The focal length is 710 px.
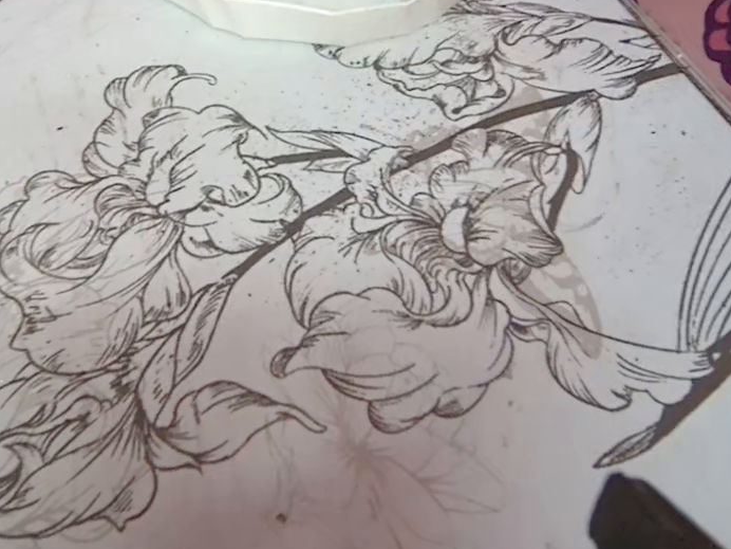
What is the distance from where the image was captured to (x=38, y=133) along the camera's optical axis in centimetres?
21.6

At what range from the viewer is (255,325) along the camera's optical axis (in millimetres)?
200

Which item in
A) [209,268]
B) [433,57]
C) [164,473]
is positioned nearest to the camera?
[164,473]

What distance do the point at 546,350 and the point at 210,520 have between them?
0.098 meters

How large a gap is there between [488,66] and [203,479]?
16.3 cm

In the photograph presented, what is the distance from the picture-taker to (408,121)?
242 mm

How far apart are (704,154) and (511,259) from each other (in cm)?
8.2

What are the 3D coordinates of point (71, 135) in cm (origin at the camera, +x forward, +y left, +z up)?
(21.9, 9.7, 4.2)

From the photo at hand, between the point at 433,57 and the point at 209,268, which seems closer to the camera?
the point at 209,268

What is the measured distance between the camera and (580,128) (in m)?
0.251

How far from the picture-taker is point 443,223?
225 mm

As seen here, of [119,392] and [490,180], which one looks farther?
[490,180]

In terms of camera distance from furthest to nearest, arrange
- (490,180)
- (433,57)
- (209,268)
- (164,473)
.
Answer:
1. (433,57)
2. (490,180)
3. (209,268)
4. (164,473)

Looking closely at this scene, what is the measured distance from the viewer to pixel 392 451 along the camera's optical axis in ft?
0.627

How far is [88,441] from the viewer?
0.179 m

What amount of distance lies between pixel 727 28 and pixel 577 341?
182 mm

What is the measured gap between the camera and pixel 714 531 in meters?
0.197

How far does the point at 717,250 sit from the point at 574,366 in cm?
6.3

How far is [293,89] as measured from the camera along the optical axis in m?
0.241

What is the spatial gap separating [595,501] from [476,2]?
0.169 metres

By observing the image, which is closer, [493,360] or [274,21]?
[493,360]

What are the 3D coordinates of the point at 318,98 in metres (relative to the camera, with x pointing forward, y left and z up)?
(0.241, 0.017, 0.057)

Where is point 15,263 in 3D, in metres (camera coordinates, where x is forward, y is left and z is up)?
(0.196, 0.101, 0.002)
